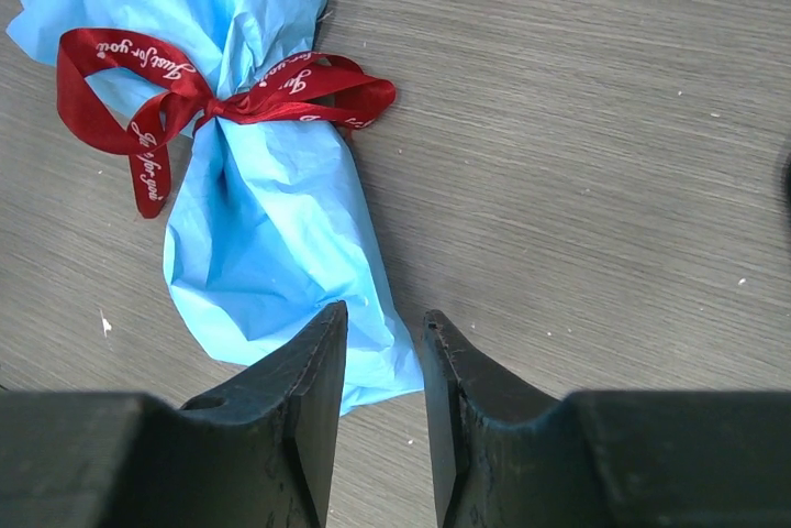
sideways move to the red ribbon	176 millimeters to the left
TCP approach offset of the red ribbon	199 millimeters
